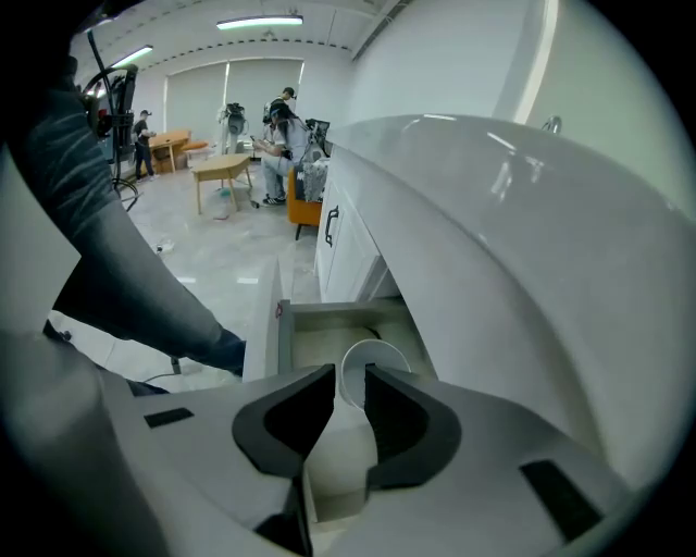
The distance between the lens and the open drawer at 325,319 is 227 mm.
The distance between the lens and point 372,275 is 243 mm.
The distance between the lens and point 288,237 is 1244 mm.
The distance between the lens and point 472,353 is 84 mm.
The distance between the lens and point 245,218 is 1321 mm.
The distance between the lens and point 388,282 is 244 mm.
